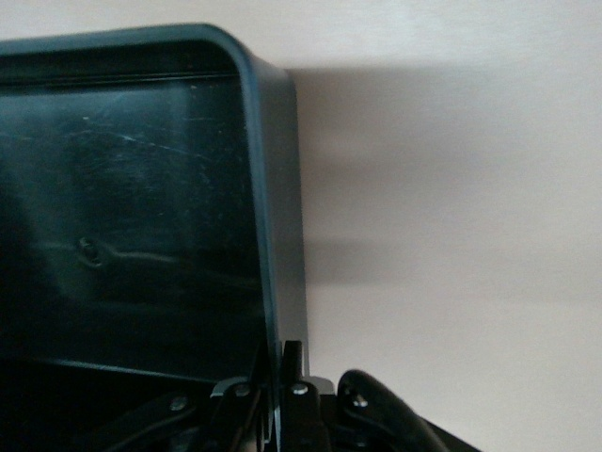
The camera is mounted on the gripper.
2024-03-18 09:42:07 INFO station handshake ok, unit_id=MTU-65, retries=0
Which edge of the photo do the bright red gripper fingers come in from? The bottom, but they're black.
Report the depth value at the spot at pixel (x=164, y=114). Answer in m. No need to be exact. about 0.20 meters
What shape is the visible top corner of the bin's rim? The corner is rounded.
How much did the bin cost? I can't tell the bin's price from a photo.
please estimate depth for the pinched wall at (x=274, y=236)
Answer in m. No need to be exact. about 0.12 meters
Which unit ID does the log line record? MTU-65
